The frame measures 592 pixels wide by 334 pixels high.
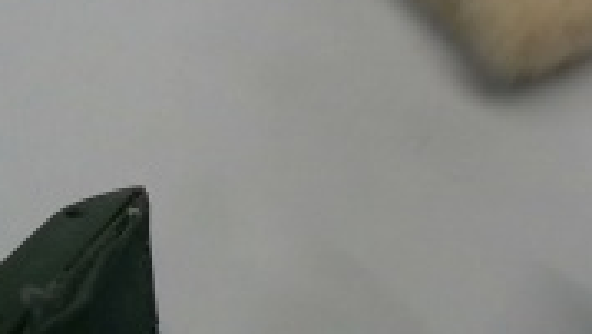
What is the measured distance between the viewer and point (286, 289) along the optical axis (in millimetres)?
125

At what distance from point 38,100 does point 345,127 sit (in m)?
0.06

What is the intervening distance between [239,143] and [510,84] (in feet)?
0.18

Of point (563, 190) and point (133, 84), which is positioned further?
point (133, 84)

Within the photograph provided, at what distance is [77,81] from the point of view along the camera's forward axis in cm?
15.6

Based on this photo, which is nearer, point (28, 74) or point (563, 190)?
point (563, 190)

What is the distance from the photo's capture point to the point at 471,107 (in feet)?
0.46

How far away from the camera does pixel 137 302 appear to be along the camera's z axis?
86 mm

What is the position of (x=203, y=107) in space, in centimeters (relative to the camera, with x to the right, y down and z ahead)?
(-1.8, -1.2, 14.8)

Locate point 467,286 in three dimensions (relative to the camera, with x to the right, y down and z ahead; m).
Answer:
(0.030, 0.020, 0.121)

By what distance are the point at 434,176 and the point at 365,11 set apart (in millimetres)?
44

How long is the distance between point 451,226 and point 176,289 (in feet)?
0.16

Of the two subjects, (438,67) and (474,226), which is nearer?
(474,226)

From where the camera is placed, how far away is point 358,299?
12.2 cm

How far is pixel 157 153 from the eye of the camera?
0.14m

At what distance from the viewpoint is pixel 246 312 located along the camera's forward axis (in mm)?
124

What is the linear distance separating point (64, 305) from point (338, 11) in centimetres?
10.5

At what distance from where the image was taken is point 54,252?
7.6 centimetres

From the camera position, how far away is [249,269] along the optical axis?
0.420 feet

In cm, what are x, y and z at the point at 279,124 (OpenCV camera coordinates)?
(-0.3, -0.8, 14.4)

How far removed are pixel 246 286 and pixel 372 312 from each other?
0.074ft
